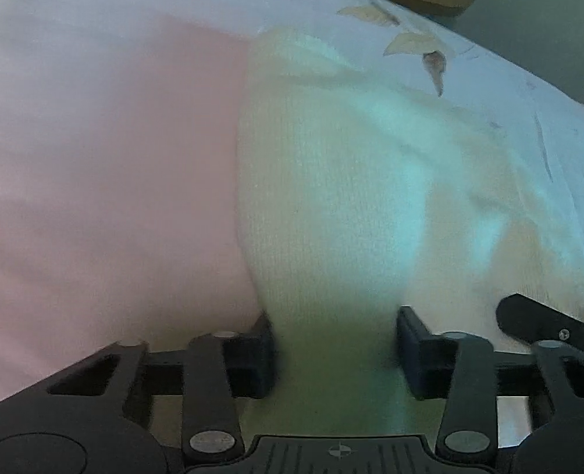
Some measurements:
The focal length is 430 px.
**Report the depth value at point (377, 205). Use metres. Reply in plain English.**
About 0.181 m from the camera.

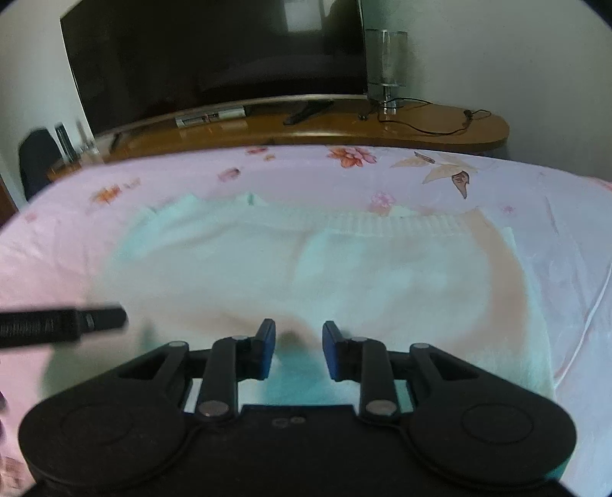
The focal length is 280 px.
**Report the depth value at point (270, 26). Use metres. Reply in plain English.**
About 0.613 m from the camera.

